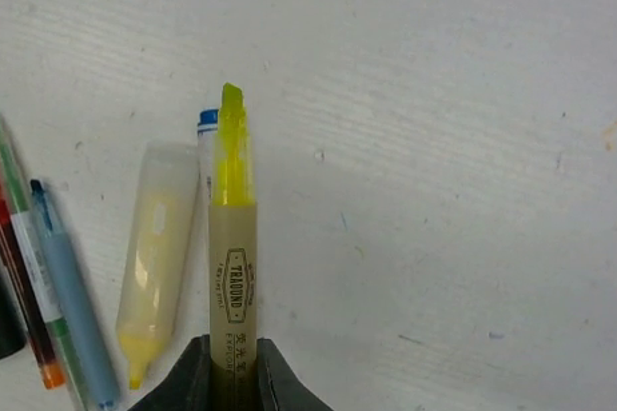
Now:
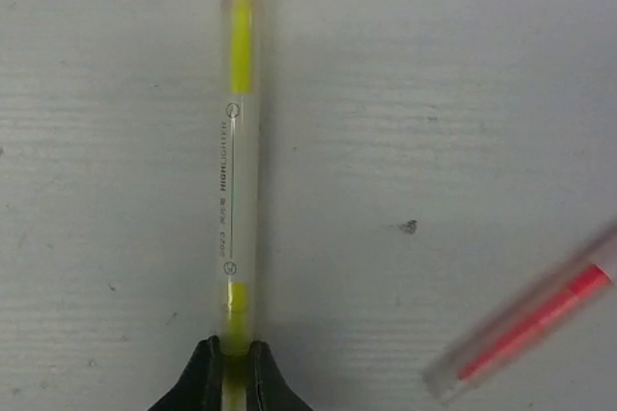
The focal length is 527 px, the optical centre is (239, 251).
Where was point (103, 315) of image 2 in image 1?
out of view
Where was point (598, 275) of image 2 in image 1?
out of view
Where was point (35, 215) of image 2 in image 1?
out of view
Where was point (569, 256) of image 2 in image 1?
out of view
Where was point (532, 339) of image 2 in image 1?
out of view
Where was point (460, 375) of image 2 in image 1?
out of view
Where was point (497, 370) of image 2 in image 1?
out of view
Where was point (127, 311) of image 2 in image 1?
out of view
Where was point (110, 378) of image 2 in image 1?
out of view
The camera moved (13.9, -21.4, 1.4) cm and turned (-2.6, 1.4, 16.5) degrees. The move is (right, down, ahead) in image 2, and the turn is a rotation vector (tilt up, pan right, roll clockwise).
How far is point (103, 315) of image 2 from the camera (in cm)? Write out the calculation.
Same point in image 1: out of view, so can't triangulate
Depth ≈ 15.2 cm
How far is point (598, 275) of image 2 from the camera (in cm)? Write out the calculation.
Same point in image 1: out of view, so can't triangulate
Depth ≈ 13.9 cm
